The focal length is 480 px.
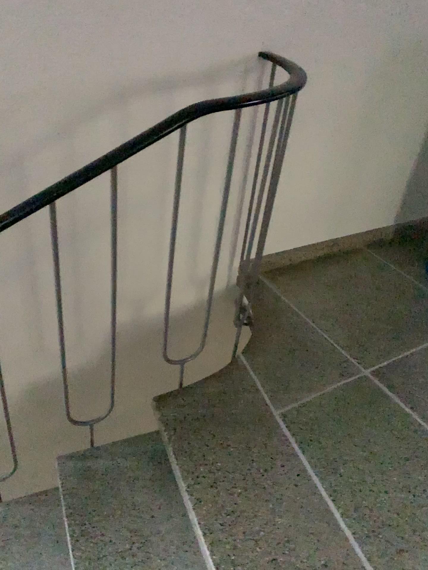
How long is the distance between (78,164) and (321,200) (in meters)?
1.15

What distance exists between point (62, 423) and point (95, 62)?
149 cm

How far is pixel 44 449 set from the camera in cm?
210

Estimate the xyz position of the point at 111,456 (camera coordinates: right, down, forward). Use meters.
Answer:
(-0.32, 0.57, 1.51)

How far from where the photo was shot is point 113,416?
2.11 metres

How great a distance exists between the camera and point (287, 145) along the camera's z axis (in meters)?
1.88

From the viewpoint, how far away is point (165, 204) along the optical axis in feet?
5.64

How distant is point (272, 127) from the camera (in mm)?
1725

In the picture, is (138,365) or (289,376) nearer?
(289,376)

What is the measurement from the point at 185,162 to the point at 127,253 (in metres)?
0.39

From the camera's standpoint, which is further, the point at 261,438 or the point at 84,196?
the point at 84,196

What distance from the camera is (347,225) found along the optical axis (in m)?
2.38

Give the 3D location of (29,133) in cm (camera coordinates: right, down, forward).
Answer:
(-52, -41, 135)

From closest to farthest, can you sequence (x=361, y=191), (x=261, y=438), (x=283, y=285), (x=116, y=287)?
(x=261, y=438) → (x=116, y=287) → (x=283, y=285) → (x=361, y=191)

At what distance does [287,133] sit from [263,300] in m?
0.68

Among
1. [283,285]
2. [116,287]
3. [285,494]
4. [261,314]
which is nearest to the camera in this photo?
[285,494]

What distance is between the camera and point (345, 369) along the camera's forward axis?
171 centimetres

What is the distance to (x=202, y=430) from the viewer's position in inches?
56.3

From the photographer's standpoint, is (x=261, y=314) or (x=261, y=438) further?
(x=261, y=314)

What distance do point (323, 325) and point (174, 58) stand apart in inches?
44.4

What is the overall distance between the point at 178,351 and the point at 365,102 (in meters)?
1.35

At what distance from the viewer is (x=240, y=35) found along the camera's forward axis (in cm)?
152

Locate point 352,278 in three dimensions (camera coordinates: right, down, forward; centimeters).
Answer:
(65, 0, 222)
